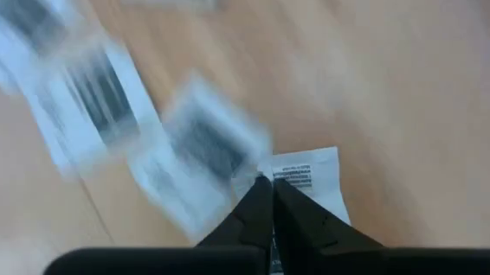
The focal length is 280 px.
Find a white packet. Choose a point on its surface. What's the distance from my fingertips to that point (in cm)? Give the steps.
Where the fingertips would meet: at (274, 189), depth ≈ 10.9 cm
White packet: at (93, 111), depth ≈ 12.7 cm
Forward = object depth − fingertip depth = 12.7 − 10.9 = 1.8 cm
Right of the fingertips ≈ -8.0 cm
Down from the fingertips ≈ -3.2 cm
Distance = √(forward² + right² + down²) = √(1.8² + (-8.0)² + (-3.2)²) = 8.8 cm
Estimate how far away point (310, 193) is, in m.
0.12
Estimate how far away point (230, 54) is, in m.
0.12
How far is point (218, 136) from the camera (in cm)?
12.2
